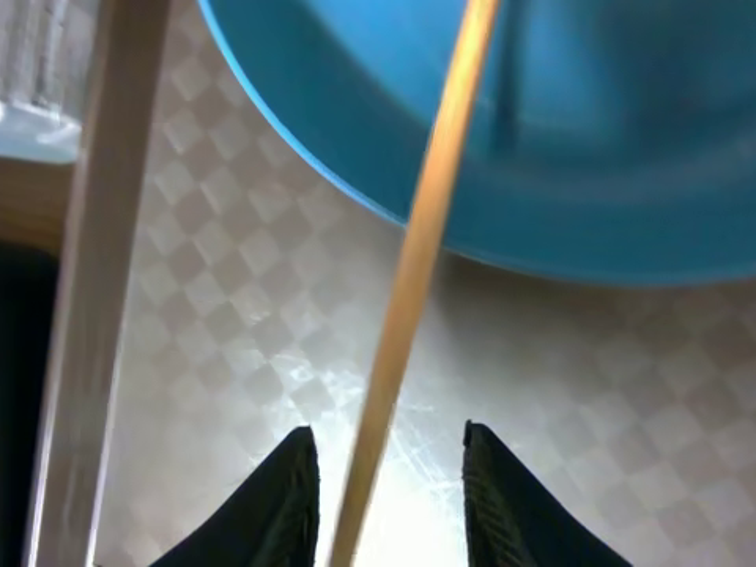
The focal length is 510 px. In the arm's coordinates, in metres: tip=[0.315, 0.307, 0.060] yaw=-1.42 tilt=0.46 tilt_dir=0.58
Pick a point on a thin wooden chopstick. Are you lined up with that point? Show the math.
Thin wooden chopstick: pixel (432, 221)
Spot straight below the gripper: (423, 390)
Gap right in the picture ≈ 0.009 m
Gap up in the picture ≈ 0.046 m
Picture right, in the arm's axes = (cos(yaw), sin(yaw)) = (cos(-1.42), sin(-1.42)) = (0.150, -0.989)
Picture up, in the arm's axes = (-sin(yaw), cos(yaw)) = (0.989, 0.150)
Move = gap right × picture right + gap up × picture up = 0.009 × (0.150, -0.989) + 0.046 × (0.989, 0.150) = (0.047, -0.002) m
Goal = tip + move = (0.315, 0.307) + (0.047, -0.002) = (0.362, 0.305) m
Distance to move = √(0.047² + (-0.002)²) = 0.047 m
Lined up (within 0.02 m)? 0.047 ≥ 0.02, so no
